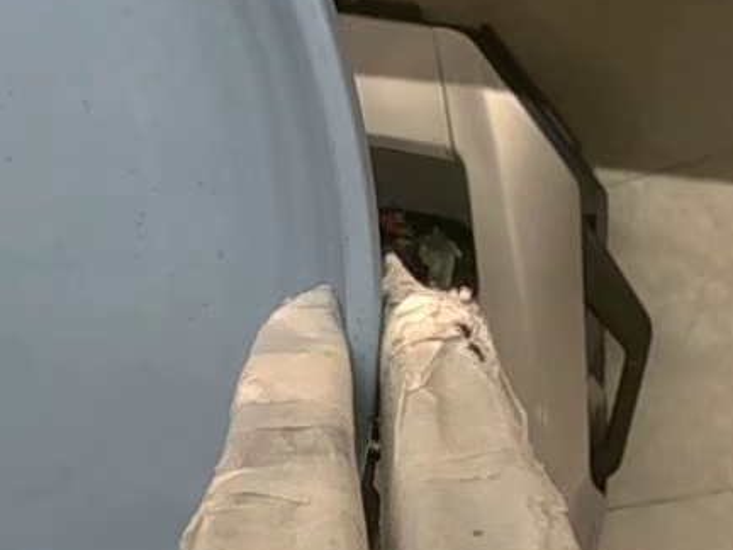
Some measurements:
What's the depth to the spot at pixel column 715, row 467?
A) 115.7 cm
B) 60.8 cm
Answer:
A)
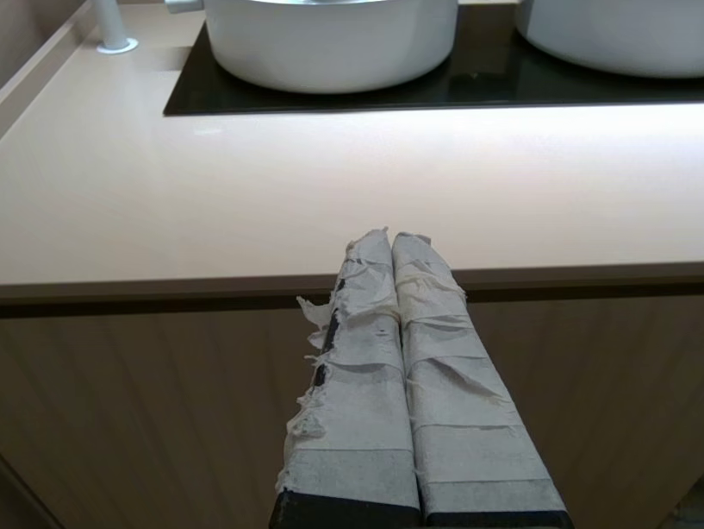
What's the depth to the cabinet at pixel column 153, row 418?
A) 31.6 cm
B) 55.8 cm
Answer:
B)
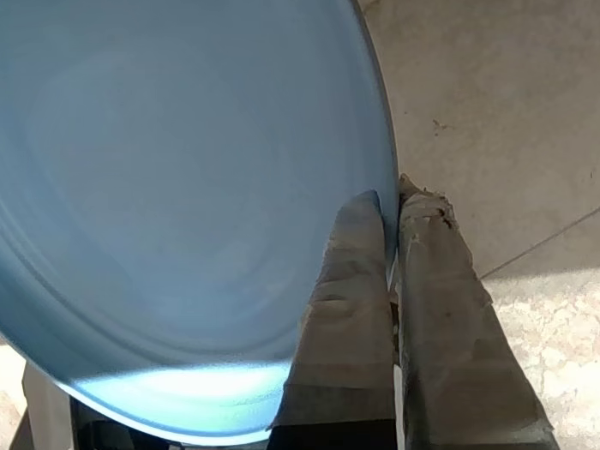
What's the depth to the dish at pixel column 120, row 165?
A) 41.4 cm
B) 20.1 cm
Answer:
B)
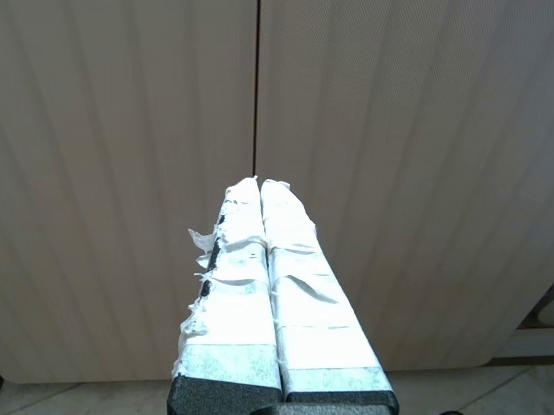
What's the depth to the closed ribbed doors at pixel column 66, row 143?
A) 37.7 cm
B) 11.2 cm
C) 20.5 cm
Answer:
A)
